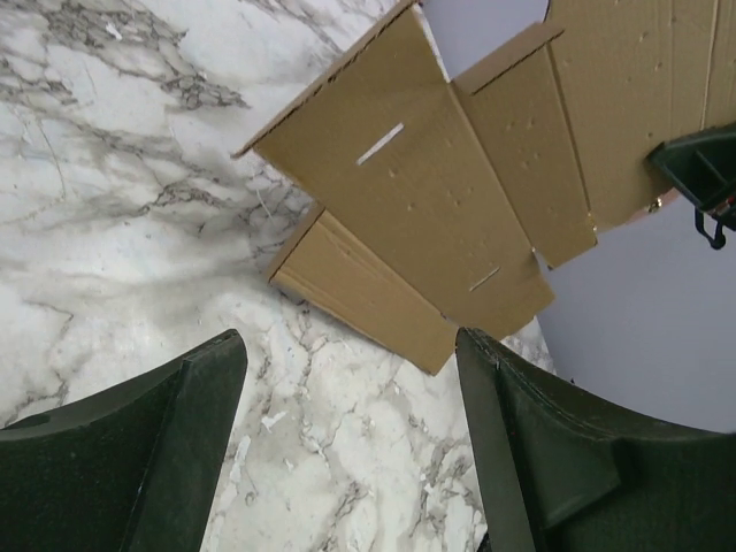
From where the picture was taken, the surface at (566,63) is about 22.8 centimetres away.
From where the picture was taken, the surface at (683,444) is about 4.4 centimetres away.
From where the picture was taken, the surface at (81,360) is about 17.6 centimetres away.
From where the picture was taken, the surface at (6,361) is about 15.6 centimetres away.
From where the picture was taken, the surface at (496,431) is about 10.6 centimetres away.
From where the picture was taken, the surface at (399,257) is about 29.1 centimetres away.
